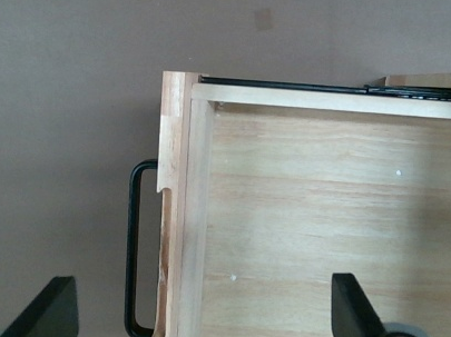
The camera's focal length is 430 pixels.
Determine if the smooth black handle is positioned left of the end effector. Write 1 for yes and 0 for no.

1

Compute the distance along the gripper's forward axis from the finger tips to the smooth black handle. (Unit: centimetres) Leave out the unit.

20.0

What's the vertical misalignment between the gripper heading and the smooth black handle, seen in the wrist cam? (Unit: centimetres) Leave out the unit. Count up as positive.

-17.3

